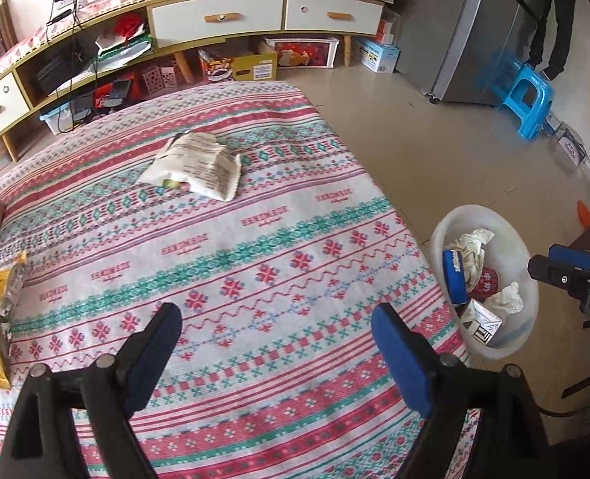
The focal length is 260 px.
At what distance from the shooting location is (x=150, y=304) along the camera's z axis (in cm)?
17.0

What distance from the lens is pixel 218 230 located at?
20.6cm

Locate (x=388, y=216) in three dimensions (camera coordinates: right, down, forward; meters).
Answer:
(0.090, -0.022, 0.240)

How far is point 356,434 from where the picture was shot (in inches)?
5.49

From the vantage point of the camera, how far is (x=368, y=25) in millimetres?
853

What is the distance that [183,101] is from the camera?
0.943 ft

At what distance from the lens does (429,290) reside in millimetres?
206

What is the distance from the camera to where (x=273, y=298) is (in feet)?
0.60

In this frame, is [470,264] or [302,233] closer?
[302,233]

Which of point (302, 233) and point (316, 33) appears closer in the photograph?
point (302, 233)

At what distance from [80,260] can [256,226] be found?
16.5 centimetres

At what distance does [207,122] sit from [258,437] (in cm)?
30.7

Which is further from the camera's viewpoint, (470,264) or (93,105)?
(93,105)

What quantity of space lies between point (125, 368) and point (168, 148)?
228 millimetres

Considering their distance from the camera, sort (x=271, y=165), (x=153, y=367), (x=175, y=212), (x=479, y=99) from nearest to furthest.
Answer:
1. (x=153, y=367)
2. (x=175, y=212)
3. (x=271, y=165)
4. (x=479, y=99)

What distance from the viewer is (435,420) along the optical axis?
48 millimetres

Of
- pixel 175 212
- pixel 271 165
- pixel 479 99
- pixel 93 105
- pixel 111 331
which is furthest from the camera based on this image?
pixel 479 99

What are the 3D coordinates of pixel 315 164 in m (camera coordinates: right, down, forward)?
(0.021, -0.076, 0.260)

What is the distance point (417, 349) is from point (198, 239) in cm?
17.5

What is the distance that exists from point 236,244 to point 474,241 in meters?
0.28

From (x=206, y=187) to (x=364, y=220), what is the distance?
143 mm

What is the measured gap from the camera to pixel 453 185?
0.74 meters

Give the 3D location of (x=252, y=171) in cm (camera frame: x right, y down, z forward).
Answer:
(-3.9, -6.4, 23.8)
